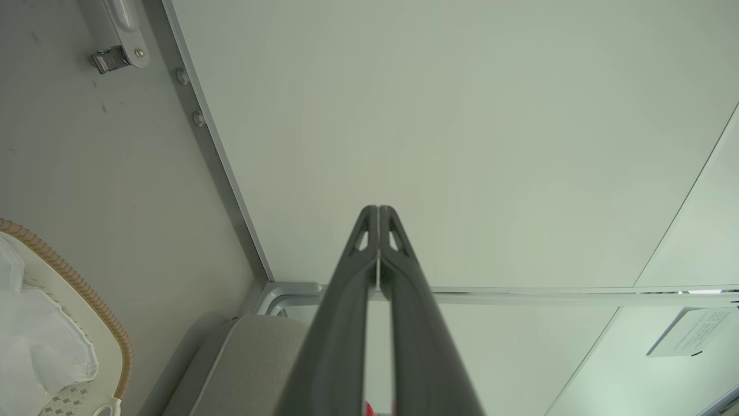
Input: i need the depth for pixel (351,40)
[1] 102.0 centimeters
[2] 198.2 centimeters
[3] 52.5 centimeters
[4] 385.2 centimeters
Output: 3
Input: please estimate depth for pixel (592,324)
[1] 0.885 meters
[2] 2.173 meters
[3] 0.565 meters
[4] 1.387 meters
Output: 1
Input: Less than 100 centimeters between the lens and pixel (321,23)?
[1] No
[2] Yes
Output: 2
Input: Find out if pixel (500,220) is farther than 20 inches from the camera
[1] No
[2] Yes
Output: 2
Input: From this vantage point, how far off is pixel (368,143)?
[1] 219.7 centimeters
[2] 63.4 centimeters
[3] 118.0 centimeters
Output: 2
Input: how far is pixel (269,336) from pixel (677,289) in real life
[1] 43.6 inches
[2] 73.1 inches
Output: 1
